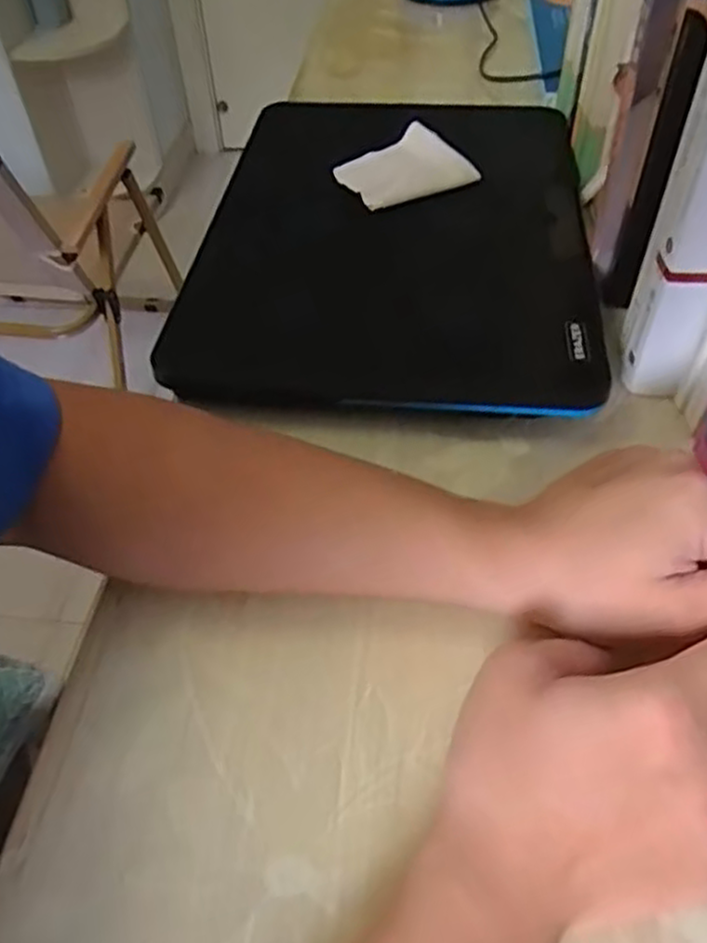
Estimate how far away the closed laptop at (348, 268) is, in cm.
52.9
